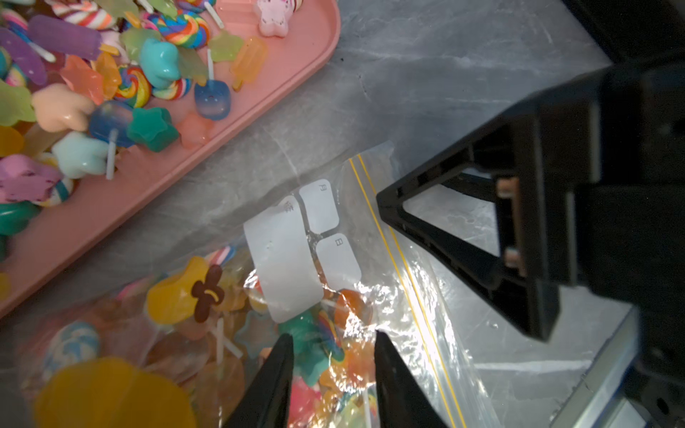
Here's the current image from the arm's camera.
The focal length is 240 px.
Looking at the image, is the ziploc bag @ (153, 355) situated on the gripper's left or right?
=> Left.
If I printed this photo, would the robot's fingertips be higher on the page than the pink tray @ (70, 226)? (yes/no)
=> No.
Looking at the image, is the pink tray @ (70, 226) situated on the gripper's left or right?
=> Left.
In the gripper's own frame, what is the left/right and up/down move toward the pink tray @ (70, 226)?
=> 5.6 in to the left; 0.9 in up.
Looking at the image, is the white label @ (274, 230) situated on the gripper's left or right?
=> Left.
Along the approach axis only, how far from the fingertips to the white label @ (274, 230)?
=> 1.7 in.
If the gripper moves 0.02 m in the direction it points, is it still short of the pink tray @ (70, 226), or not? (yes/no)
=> Yes.
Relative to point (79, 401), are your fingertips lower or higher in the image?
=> Higher.
